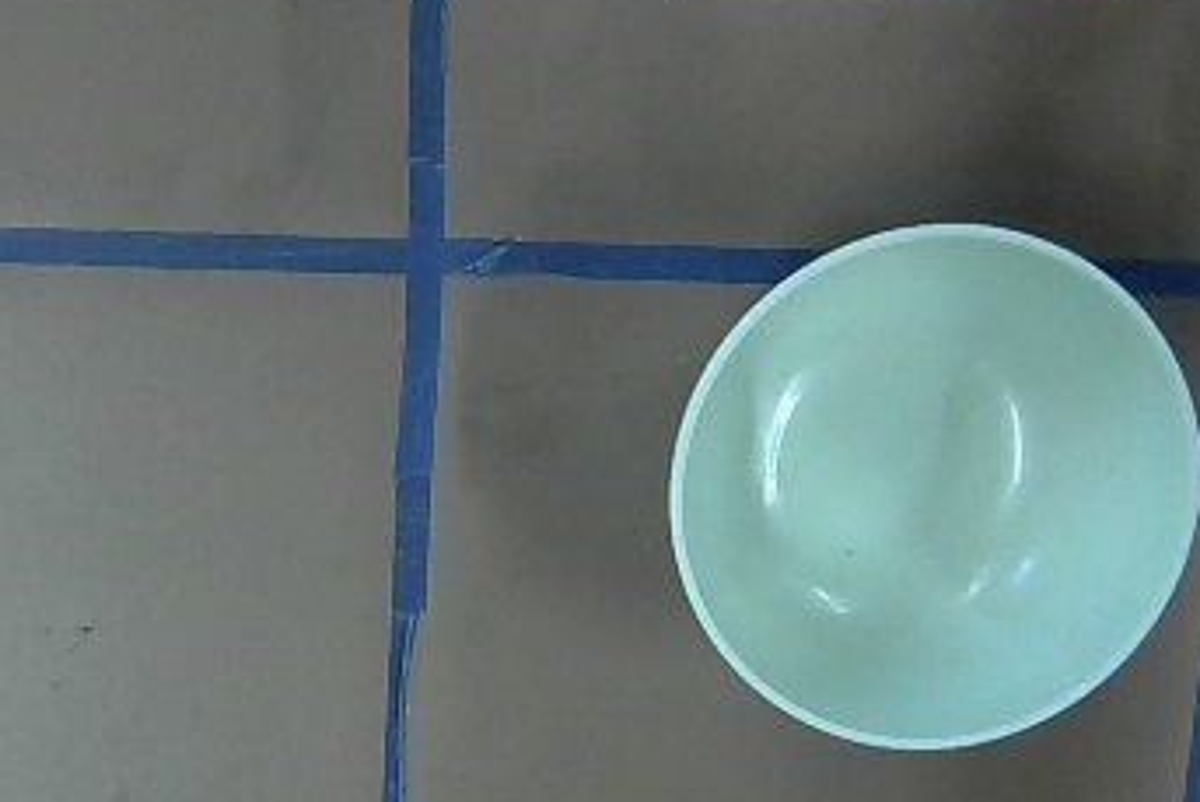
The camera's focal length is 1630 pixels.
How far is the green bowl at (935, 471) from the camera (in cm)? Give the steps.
True size ≈ 13.4 cm
Opposite edges: (934, 225), (934, 747)
Size in the image = 747 − 225 = 522 px
Depth = focal length × true size / size in the image = 1630 × 13.4 / 522 = 41.8 cm
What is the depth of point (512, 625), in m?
0.47
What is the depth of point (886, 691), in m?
0.44
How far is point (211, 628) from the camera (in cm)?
47.1
